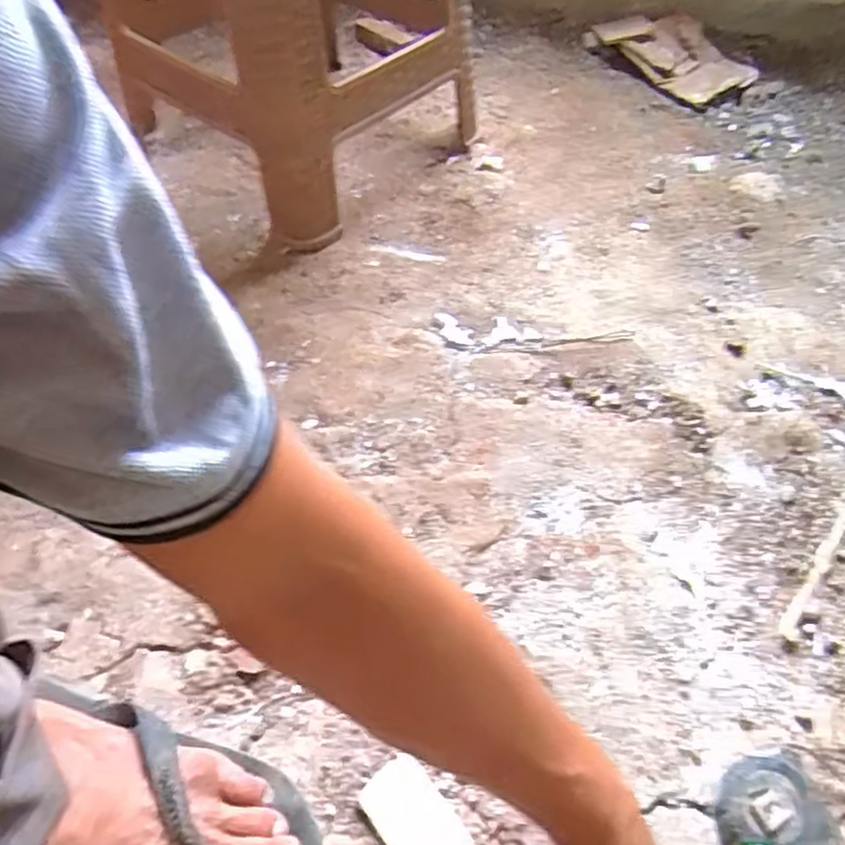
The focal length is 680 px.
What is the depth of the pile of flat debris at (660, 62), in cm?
127.5
